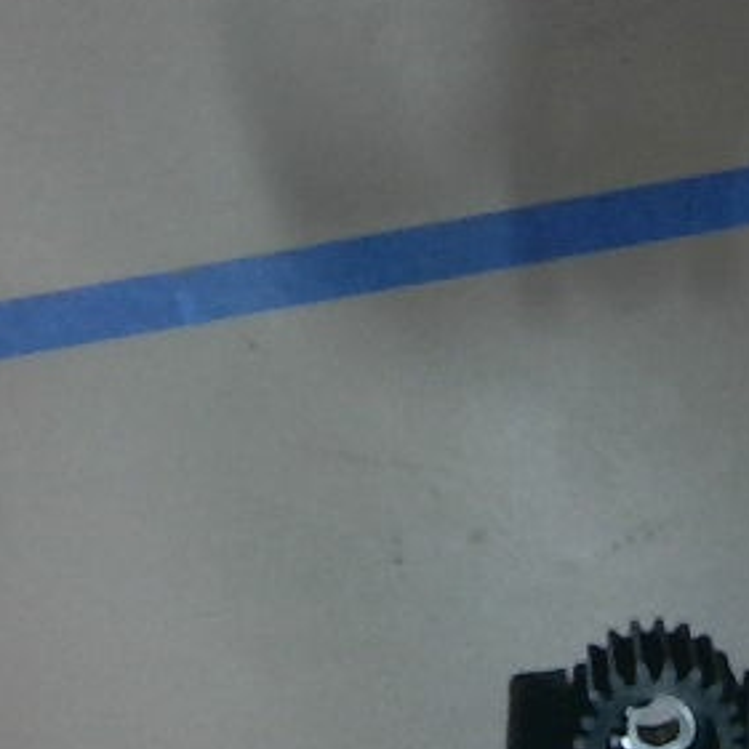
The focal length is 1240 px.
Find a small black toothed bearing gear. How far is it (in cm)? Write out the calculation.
Pixel: (662, 739)
Opposite edges: (581, 720), (743, 715)
Apparent size = √((743 - 581)² + (720 - 715)²) = 162 px
Actual size ≈ 1.9 cm
Depth = focal length × actual size / apparent size = 1240 × 1.9 / 162 = 14.5 cm
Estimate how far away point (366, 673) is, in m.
0.233
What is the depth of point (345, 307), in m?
0.207
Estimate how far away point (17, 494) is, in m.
0.219
